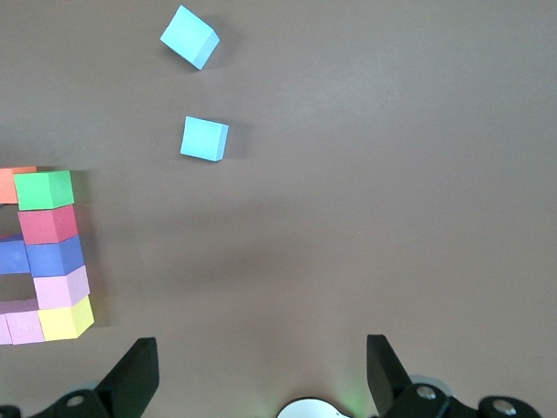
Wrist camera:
the spot at pixel (334, 171) distance from lens (m):
0.64
the spot at pixel (30, 336) distance from lens (m):
0.65
the spot at pixel (415, 264) distance from lens (m):
0.67
